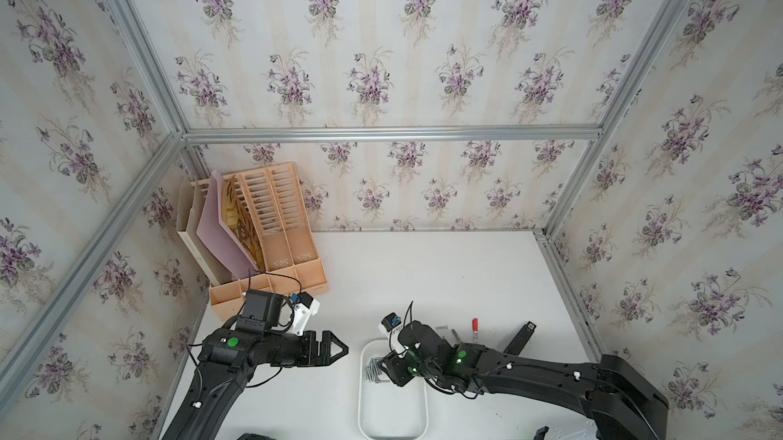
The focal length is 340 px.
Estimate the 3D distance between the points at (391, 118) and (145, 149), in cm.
64.3
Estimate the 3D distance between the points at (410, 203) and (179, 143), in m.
0.719
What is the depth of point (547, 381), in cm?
49.4
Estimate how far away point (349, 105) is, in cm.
93.5
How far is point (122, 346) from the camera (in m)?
0.759
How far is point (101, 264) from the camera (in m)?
0.652
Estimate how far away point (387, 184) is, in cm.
113.6
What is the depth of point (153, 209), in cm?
87.0
